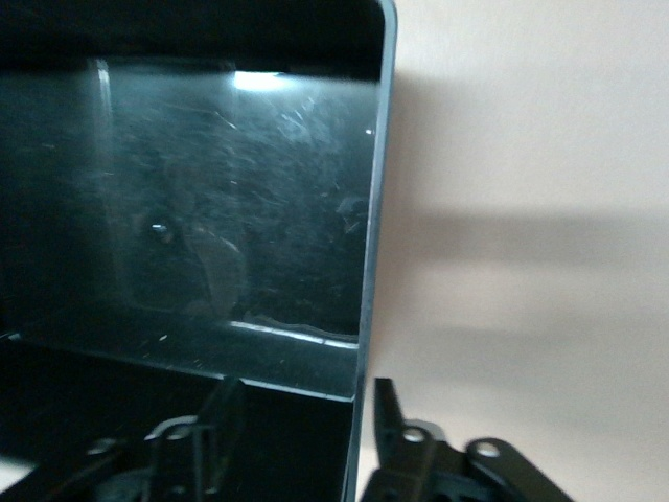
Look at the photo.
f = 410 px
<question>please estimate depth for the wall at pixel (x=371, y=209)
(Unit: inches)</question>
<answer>5.3</answer>
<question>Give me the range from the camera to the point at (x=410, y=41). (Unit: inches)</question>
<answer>8.7</answer>
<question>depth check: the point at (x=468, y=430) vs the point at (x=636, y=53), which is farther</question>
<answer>point at (x=468, y=430)</answer>
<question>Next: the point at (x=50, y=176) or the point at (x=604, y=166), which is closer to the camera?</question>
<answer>point at (x=604, y=166)</answer>
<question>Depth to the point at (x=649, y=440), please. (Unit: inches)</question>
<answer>9.9</answer>
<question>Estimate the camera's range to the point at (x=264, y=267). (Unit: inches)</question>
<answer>10.9</answer>
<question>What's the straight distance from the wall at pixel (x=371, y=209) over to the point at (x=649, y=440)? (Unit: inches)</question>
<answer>10.0</answer>
